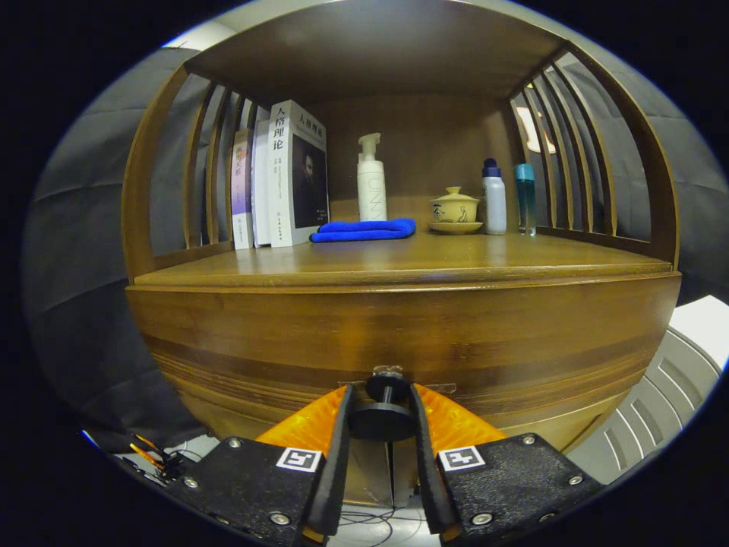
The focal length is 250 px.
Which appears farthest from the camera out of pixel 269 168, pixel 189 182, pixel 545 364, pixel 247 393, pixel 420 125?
pixel 420 125

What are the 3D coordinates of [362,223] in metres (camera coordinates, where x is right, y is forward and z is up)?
(-0.003, 0.339, 0.079)

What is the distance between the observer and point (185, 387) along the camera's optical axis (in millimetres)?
188

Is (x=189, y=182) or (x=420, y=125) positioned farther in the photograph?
(x=420, y=125)

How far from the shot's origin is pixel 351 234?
0.334 metres

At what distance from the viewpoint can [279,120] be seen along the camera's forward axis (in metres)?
0.291

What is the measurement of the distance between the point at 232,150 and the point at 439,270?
16.14 inches

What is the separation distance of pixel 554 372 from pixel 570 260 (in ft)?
0.302

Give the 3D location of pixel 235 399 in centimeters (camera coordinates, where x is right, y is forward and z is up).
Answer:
(-12.0, 17.5, -12.8)

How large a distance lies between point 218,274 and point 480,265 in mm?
184

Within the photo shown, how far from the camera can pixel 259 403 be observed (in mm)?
169

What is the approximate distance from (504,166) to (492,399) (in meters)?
0.490

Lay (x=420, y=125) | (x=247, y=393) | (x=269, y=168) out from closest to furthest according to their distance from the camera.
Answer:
(x=247, y=393), (x=269, y=168), (x=420, y=125)

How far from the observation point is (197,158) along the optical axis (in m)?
0.267

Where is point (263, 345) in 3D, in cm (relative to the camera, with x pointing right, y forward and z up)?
(-7.2, 15.8, -5.7)

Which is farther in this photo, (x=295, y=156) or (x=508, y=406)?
(x=295, y=156)

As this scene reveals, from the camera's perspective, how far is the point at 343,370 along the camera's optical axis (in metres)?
0.148

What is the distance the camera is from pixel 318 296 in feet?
0.472

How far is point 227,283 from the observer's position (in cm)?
16.0

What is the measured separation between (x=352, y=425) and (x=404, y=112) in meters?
0.578

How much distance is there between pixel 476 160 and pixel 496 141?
3.02 inches

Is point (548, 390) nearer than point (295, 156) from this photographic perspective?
Yes

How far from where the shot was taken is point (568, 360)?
0.119 m
